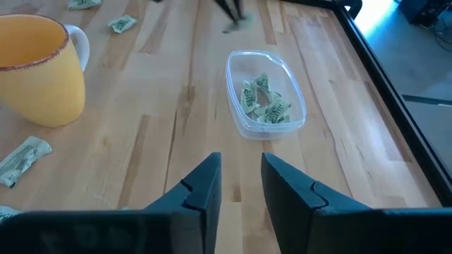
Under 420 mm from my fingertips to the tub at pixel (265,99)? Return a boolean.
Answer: true
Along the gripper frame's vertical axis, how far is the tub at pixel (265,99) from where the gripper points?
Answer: down by 31 mm
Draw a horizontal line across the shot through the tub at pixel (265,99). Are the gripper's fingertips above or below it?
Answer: below
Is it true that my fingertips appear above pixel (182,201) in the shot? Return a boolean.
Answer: true
